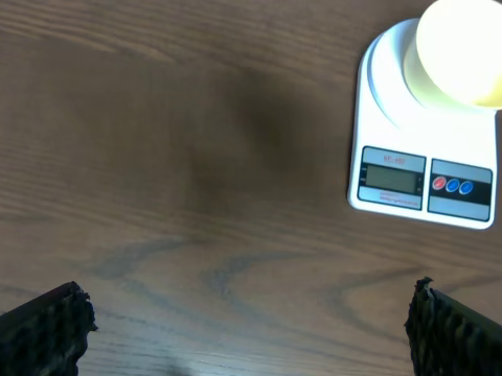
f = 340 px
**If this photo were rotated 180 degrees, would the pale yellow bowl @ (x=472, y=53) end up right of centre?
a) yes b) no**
b) no

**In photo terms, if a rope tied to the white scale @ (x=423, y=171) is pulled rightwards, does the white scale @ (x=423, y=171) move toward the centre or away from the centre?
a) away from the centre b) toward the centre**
a) away from the centre

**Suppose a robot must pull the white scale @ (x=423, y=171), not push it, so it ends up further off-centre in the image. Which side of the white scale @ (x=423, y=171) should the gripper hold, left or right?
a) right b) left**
a) right

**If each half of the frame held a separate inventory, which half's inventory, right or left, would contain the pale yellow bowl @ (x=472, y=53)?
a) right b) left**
a) right

